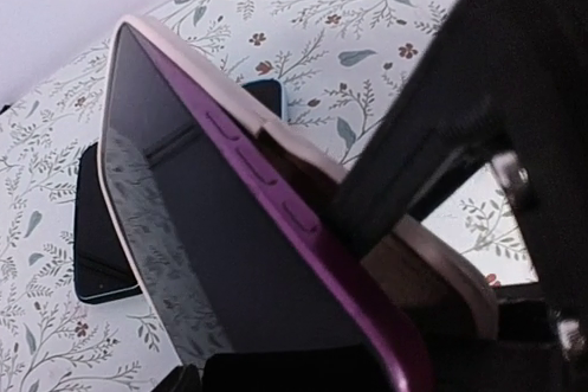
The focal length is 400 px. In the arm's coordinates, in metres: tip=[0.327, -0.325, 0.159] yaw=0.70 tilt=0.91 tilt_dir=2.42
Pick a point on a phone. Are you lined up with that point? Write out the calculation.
Phone: pixel (231, 259)
Spot straight below the gripper: (312, 387)
Error right in the image ~ -0.008 m
Error up in the image ~ 0.025 m
Image right, in the arm's axes = (cos(yaw), sin(yaw)) = (cos(0.70), sin(0.70)) = (0.765, 0.644)
Image up, in the arm's axes = (-sin(yaw), cos(yaw)) = (-0.644, 0.765)
Move = error right * image right + error up * image up = -0.008 * (0.765, 0.644) + 0.025 * (-0.644, 0.765) = (-0.022, 0.014) m
Goal = tip + move = (0.327, -0.325) + (-0.022, 0.014) = (0.305, -0.311) m
Length of the move = sqrt((-0.022)**2 + 0.014**2) = 0.026 m
Lined up (within 0.02 m)? 0.026 >= 0.02, so no
